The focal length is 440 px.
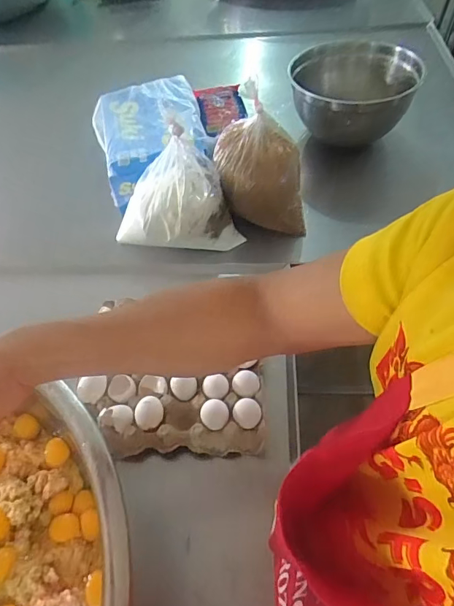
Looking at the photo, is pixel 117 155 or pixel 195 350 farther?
pixel 117 155

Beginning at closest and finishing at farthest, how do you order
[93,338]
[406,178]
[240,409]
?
1. [93,338]
2. [240,409]
3. [406,178]

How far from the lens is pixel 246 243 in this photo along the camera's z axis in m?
0.94

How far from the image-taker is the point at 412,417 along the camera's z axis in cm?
25.8

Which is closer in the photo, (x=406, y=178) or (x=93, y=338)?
(x=93, y=338)

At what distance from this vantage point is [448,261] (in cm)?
26.0

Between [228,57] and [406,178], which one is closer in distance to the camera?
[406,178]

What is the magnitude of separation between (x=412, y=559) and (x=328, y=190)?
3.675ft

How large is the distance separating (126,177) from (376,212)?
2.574 ft

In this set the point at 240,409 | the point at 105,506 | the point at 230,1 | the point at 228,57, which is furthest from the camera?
the point at 230,1

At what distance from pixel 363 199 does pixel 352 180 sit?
100 millimetres

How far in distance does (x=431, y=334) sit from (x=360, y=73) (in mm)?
1156

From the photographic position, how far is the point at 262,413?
654 millimetres

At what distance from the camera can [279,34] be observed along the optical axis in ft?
5.43

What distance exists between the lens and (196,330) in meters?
0.41

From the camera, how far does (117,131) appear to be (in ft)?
3.39

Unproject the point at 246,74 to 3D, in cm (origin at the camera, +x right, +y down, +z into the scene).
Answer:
(7.5, -88.9, 170.4)

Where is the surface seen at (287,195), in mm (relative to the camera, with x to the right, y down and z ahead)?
(128, -229, 928)

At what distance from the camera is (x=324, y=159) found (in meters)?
1.13

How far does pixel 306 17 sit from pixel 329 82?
745 millimetres

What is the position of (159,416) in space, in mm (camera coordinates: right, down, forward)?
(-100, 168, 645)

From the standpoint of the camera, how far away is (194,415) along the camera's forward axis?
666mm

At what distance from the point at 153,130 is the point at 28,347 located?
80.6 centimetres
